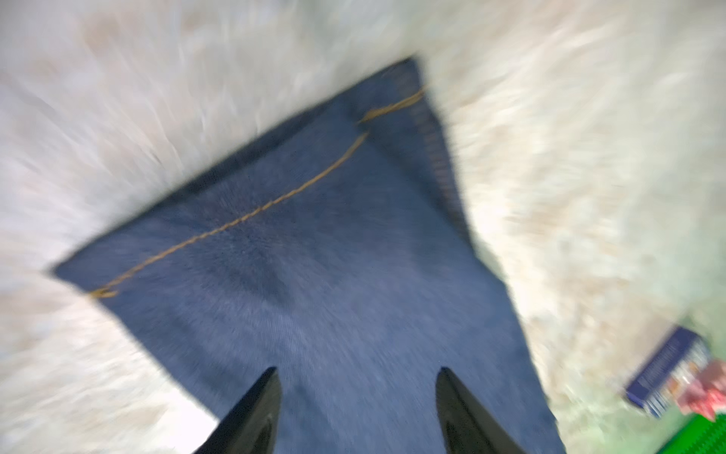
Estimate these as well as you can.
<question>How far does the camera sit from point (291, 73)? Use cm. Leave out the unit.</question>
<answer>10.2</answer>
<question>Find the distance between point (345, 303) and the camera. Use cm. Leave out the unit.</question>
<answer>13.9</answer>
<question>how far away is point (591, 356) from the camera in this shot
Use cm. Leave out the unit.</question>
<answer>24.5</answer>
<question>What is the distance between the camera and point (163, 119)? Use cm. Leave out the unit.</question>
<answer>9.4</answer>
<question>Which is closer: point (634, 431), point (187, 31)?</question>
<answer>point (187, 31)</answer>
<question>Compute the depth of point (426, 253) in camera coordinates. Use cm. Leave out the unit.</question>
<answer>14.7</answer>
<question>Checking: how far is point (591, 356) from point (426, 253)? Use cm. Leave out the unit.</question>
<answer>23.3</answer>
